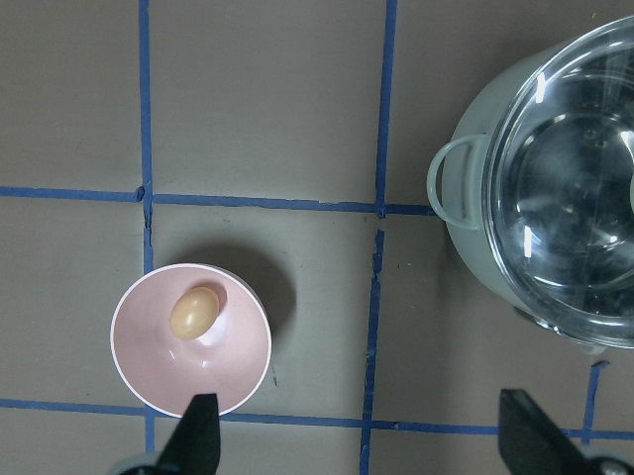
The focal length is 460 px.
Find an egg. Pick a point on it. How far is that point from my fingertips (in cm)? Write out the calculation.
Where the fingertips would meet: pixel (355, 403), depth: about 16.0 cm
Egg: pixel (194, 311), depth: about 44.8 cm
Ahead = object depth - fingertip depth = 44.8 - 16.0 = 28.8 cm
Right of the fingertips: about -13.4 cm
Down from the fingertips: about 1.3 cm
Total distance = sqrt(ahead^2 + right^2 + down^2) = sqrt(28.8^2 + (-13.4)^2 + 1.3^2) = 31.8 cm
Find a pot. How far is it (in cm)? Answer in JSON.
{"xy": [466, 232], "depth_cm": 38.7}
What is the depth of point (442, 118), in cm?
45.5
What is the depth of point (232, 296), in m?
0.479
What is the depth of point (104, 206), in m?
0.476
